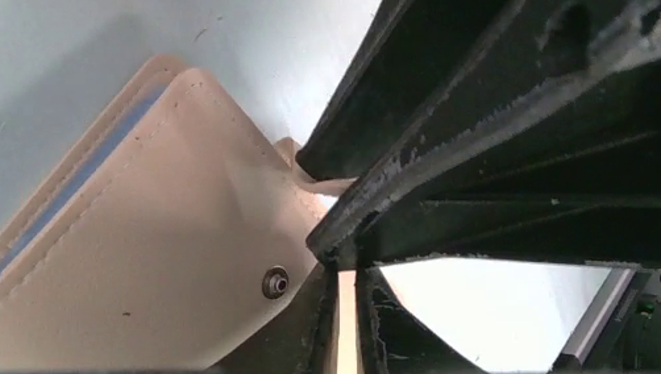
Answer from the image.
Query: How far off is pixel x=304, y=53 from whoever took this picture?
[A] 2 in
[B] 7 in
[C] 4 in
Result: B
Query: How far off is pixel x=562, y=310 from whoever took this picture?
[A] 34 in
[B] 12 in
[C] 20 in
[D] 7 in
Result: B
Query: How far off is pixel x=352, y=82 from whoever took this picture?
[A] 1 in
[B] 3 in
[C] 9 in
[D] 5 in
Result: D
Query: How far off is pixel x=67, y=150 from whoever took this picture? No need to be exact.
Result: 5 in
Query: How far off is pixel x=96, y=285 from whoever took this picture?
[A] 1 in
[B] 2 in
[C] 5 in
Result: C
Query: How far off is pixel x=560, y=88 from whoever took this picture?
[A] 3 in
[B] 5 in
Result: A
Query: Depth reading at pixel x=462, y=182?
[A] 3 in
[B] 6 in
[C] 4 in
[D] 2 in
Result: C
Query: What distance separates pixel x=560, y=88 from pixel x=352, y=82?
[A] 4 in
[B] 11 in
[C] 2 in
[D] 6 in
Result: C
